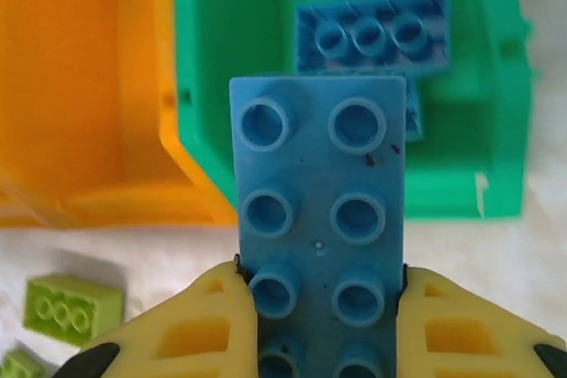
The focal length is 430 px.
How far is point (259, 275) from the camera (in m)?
0.077
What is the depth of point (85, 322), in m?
0.262
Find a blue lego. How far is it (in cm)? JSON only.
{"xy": [320, 140], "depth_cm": 7.7}
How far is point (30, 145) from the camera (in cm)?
22.3
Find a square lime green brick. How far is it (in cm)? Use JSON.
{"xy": [70, 310], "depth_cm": 26.3}
